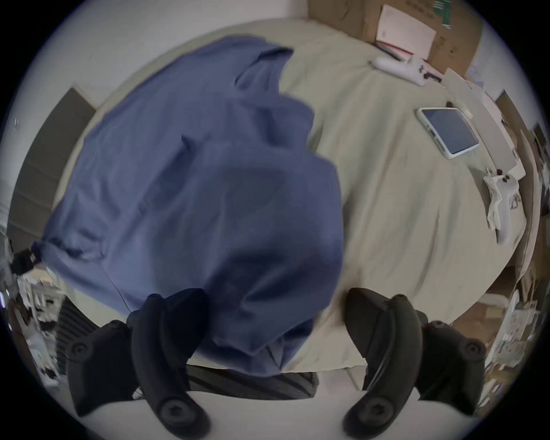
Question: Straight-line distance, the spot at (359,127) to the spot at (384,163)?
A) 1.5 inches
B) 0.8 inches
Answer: A

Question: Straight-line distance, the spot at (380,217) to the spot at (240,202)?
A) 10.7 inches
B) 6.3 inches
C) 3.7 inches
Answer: C

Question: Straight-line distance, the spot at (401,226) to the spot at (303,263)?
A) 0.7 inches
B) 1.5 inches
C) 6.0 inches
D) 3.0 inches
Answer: D

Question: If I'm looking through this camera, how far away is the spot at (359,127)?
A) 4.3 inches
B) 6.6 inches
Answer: A

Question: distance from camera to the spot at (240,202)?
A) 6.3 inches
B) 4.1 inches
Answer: B

